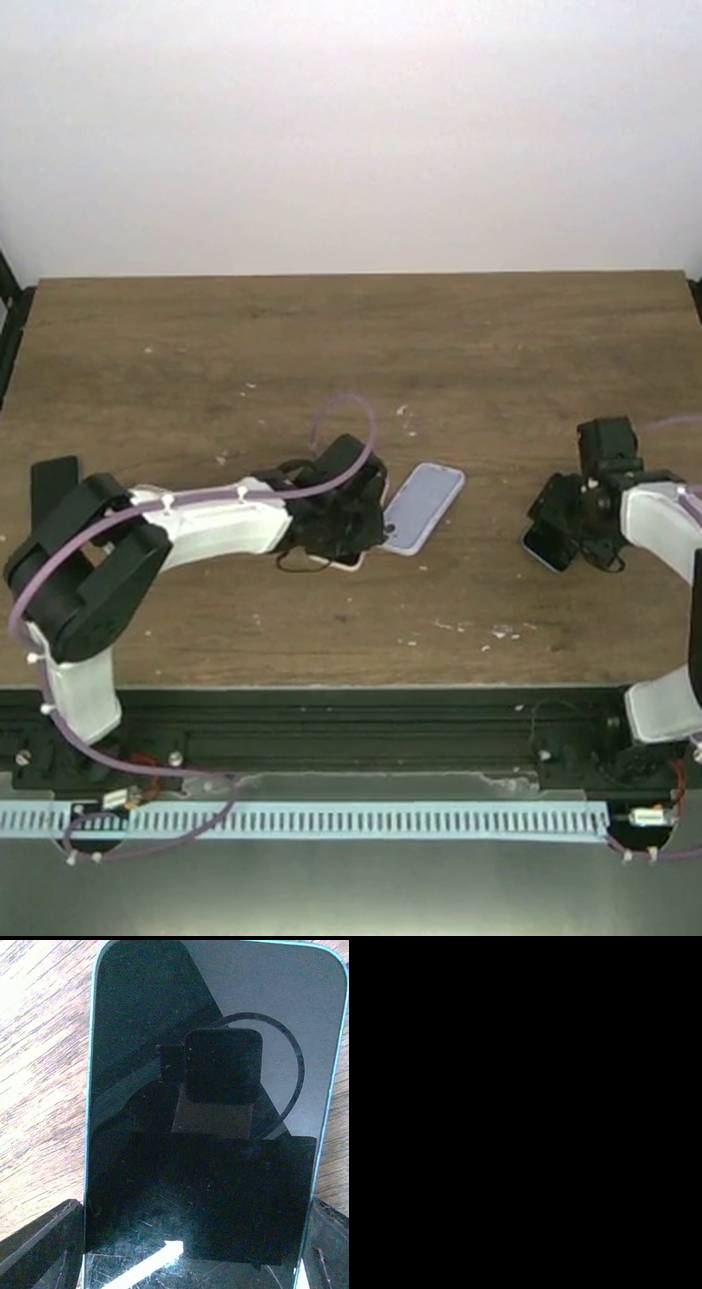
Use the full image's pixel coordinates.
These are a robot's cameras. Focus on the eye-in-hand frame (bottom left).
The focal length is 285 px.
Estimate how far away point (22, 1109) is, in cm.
12.0
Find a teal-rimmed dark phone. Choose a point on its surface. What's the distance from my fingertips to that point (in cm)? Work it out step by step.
Where the fingertips would meet: at (192, 1216), depth ≈ 9.5 cm
Teal-rimmed dark phone: at (211, 1123), depth ≈ 8.2 cm
Forward = object depth - fingertip depth = 8.2 - 9.5 = -1.3 cm
Right of the fingertips ≈ 0.5 cm
Down from the fingertips ≈ -3.2 cm
Total distance = sqrt(forward^2 + right^2 + down^2) = sqrt((-1.3)^2 + 0.5^2 + (-3.2)^2) = 3.5 cm
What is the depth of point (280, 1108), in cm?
8.1
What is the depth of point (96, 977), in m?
0.078
